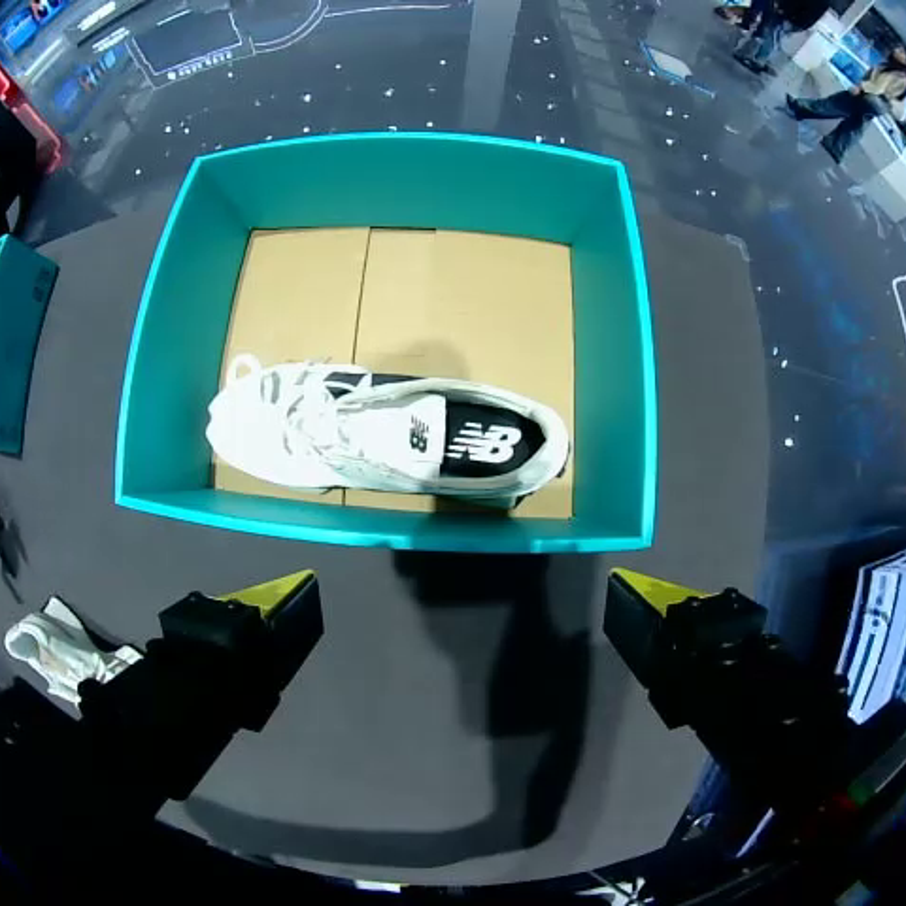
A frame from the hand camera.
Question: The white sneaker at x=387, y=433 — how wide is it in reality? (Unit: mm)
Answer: 79 mm

